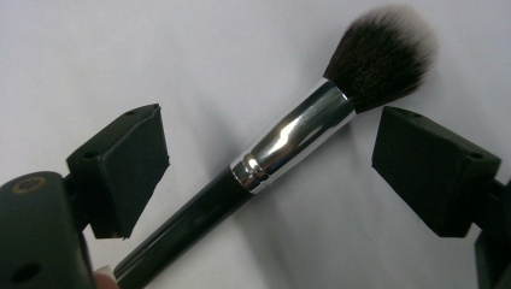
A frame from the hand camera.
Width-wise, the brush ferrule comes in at 1.7 centimetres.
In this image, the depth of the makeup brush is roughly 8.9 centimetres.
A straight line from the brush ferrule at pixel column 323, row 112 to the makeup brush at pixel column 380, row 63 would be 2.5 centimetres long.
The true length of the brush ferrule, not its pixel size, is 5.2 centimetres.
